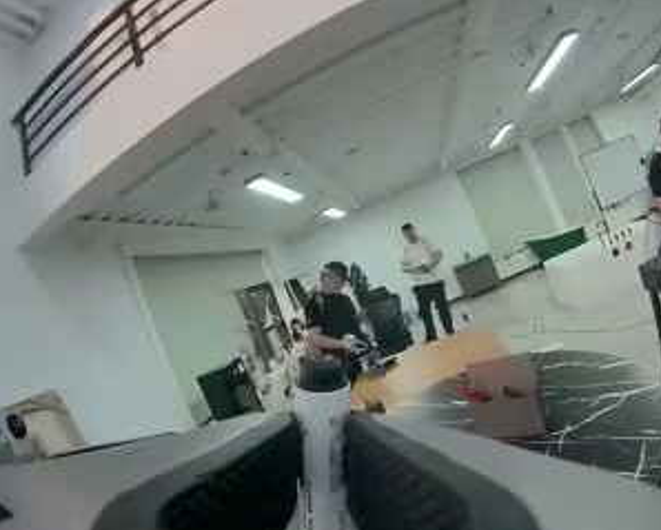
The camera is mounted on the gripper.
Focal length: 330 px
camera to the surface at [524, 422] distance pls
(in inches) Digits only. 26.9
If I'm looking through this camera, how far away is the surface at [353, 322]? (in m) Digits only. 2.719
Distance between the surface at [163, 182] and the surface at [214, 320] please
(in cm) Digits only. 227.1
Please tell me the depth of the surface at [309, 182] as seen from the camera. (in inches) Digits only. 181.2
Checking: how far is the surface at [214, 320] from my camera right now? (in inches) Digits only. 178.9
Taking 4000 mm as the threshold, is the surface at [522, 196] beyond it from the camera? Yes.
